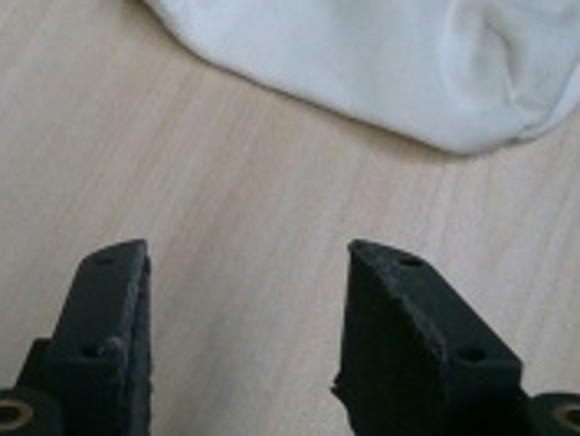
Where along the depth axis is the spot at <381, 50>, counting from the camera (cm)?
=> Somewhere near 18.4 centimeters.
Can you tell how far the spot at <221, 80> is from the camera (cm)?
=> About 17.0 centimeters from the camera.
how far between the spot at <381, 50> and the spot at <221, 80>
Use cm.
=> It comes to 4.2 centimeters.
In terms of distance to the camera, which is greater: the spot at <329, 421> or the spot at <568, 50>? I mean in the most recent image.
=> The spot at <568, 50> is the farther one.
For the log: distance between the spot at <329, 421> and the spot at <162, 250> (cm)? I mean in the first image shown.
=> I get 5.1 centimeters.
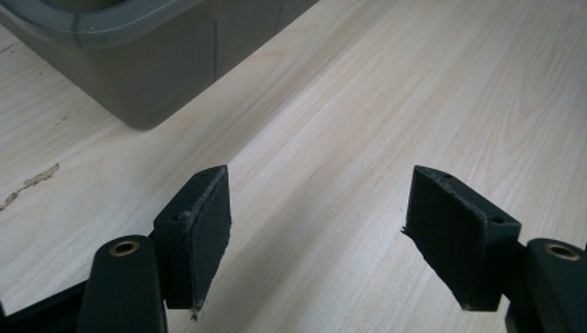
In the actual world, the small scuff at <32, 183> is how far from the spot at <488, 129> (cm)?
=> I get 28.3 centimeters.
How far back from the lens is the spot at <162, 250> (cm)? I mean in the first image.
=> 15.2 centimeters.
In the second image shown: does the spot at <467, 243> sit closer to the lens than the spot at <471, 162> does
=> Yep
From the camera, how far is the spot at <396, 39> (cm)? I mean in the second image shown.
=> That's 24.1 centimeters.
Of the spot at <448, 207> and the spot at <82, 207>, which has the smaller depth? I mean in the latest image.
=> The spot at <448, 207> is closer to the camera.
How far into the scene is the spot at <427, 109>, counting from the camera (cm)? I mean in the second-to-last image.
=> Looks like 18.1 centimeters.
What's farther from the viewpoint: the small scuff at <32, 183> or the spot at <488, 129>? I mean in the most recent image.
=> I'd go with the spot at <488, 129>.
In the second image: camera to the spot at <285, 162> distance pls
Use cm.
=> Around 17.8 centimeters.
